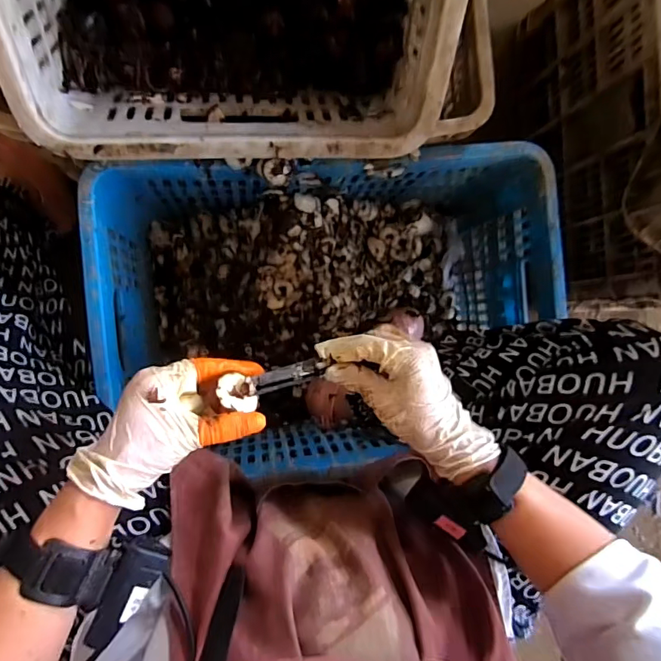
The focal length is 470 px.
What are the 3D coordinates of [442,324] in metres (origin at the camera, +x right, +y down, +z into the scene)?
(0.186, -0.010, 0.781)

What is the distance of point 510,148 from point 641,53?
229 mm

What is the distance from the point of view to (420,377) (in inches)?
14.31

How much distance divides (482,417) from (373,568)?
0.583 ft

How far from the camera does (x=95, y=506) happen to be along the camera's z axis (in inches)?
12.44

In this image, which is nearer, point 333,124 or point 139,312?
point 333,124

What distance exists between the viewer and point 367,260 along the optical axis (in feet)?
2.23

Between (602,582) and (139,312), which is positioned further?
(139,312)

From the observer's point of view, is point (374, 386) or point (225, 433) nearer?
point (225, 433)

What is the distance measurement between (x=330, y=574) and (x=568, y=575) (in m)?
0.17

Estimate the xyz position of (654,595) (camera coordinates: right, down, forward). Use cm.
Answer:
(20.8, 17.0, 30.4)

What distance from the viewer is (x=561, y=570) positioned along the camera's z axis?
329 mm

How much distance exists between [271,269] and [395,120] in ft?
0.75

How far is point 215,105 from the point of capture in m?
0.46

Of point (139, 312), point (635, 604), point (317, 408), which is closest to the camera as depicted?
point (635, 604)

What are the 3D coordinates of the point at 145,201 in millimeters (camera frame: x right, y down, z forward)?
(-228, -159, 583)

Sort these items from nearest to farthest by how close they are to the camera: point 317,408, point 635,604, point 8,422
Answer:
point 635,604 → point 8,422 → point 317,408

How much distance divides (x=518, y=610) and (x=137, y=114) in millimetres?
578

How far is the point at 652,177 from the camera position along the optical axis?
50.4cm

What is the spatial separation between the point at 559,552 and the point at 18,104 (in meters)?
0.53

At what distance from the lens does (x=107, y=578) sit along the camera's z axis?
322 mm

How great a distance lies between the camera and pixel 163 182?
0.52 m

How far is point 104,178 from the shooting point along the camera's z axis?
1.510 ft
